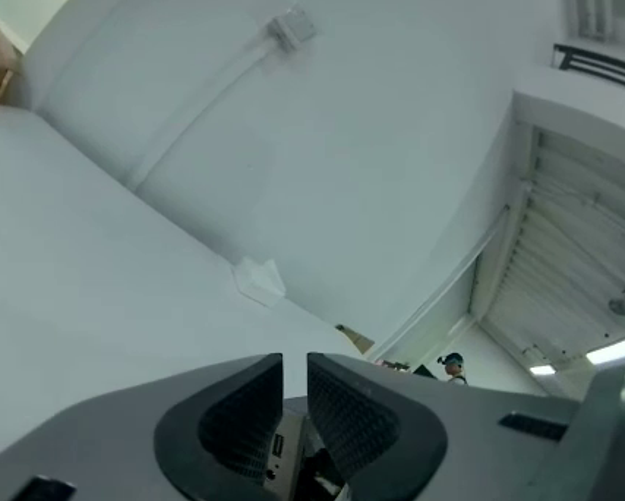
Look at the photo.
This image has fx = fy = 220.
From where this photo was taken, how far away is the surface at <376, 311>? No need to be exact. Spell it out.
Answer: One hundred thirty-one centimetres.
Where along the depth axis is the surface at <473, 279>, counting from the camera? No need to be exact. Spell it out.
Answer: Three hundred centimetres.
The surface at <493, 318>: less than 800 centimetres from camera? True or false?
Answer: True.
